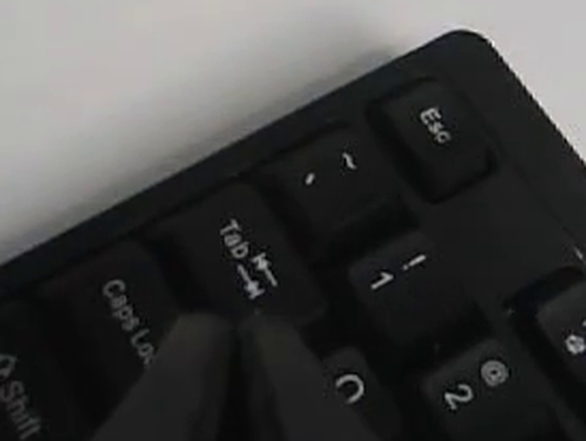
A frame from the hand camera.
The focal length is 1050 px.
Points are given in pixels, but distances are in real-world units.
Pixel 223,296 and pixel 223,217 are 1.2 cm apart.
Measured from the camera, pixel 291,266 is 15.6 cm away.
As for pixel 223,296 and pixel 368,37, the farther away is pixel 368,37.
